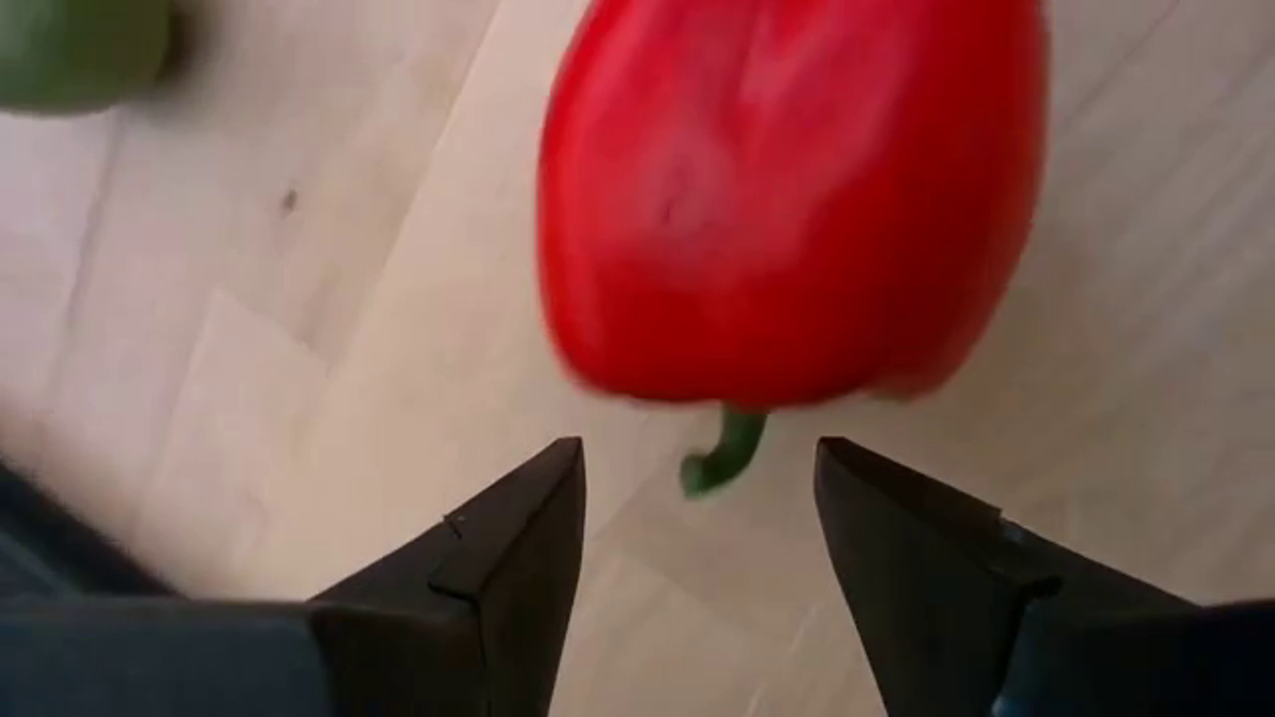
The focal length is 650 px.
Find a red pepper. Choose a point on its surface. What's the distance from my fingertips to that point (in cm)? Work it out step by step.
Where the fingertips would meet: at (702, 478), depth ≈ 11.0 cm
Red pepper: at (793, 146), depth ≈ 7.4 cm
Ahead = object depth − fingertip depth = 7.4 − 11.0 = -3.6 cm
Right of the fingertips ≈ 0.7 cm
Down from the fingertips ≈ -4.4 cm
Total distance = √(ahead² + right² + down²) = √((-3.6)² + 0.7² + (-4.4)²) = 5.7 cm
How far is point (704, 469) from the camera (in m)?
0.113
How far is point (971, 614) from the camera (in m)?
0.067
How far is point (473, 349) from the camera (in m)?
0.172
